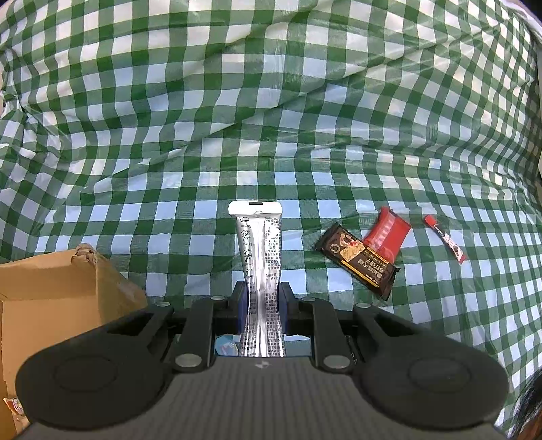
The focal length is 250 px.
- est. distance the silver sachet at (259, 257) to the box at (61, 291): 0.259m
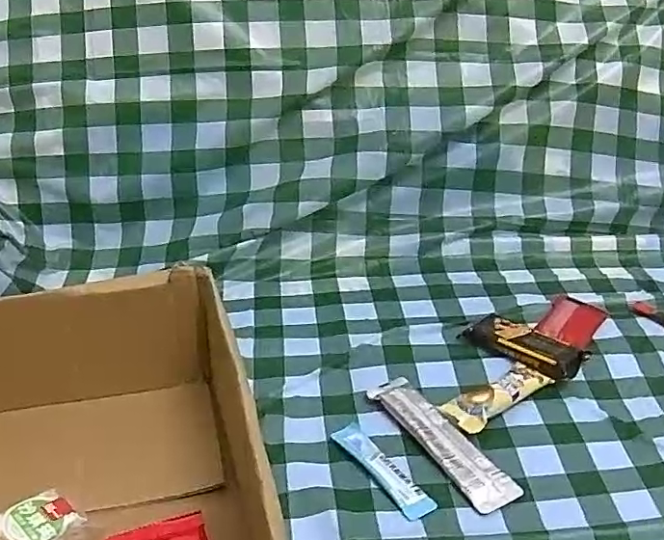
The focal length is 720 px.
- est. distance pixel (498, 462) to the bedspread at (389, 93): 0.434m
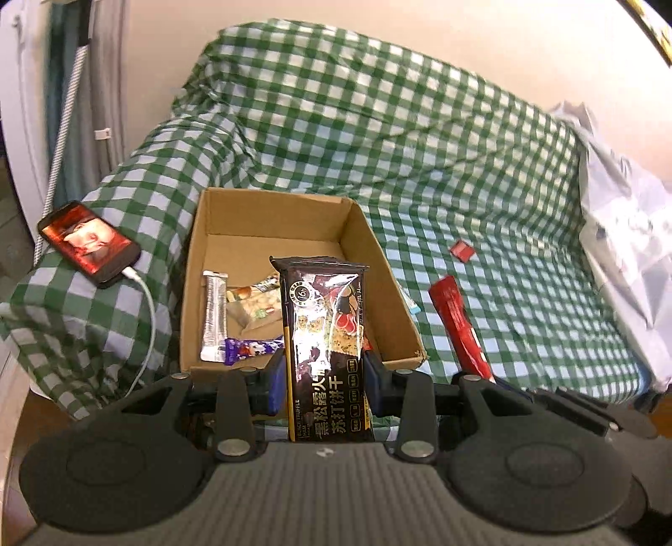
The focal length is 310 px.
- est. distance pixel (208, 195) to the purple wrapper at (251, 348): 0.282m
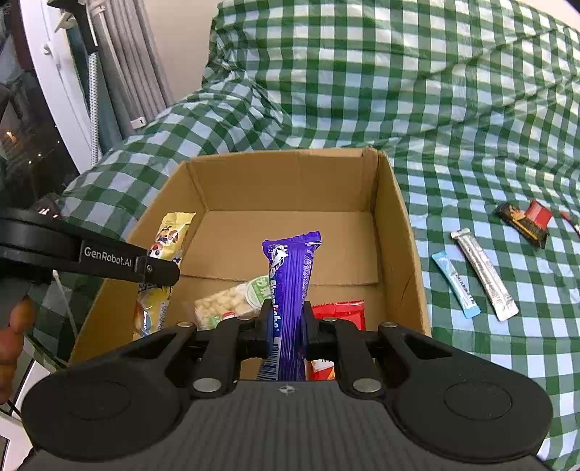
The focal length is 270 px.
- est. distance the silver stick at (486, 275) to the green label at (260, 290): 0.308m
